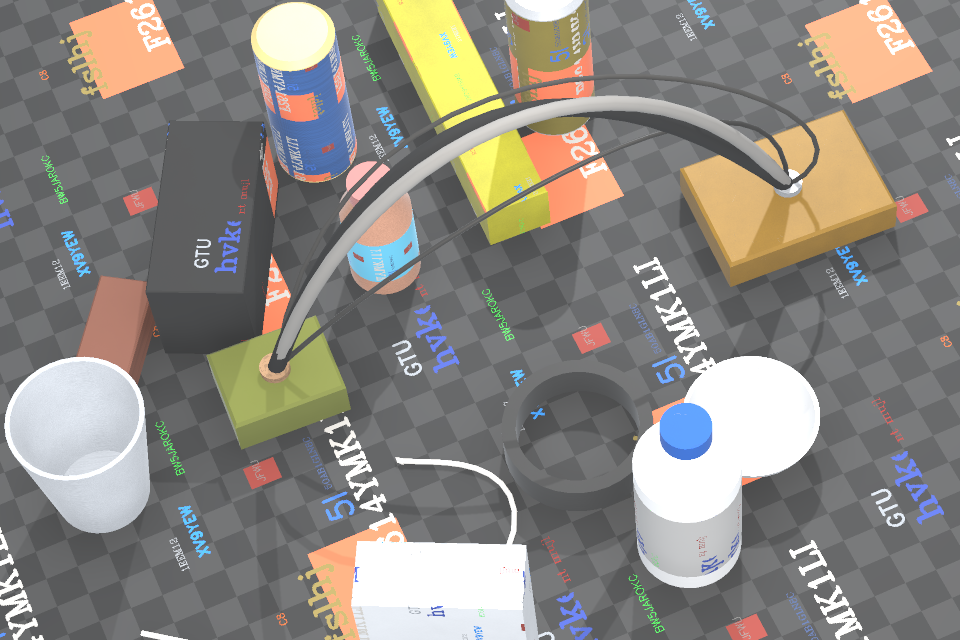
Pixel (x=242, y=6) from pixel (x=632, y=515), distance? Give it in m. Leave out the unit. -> 0.5
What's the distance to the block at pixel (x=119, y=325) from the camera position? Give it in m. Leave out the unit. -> 1.9
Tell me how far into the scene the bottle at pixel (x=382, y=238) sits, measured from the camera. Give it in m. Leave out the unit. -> 1.9
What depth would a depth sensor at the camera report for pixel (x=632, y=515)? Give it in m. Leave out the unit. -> 1.8
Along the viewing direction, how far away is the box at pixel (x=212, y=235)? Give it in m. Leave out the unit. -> 1.8
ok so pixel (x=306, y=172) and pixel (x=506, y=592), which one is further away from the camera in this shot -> pixel (x=306, y=172)
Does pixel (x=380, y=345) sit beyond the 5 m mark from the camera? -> no
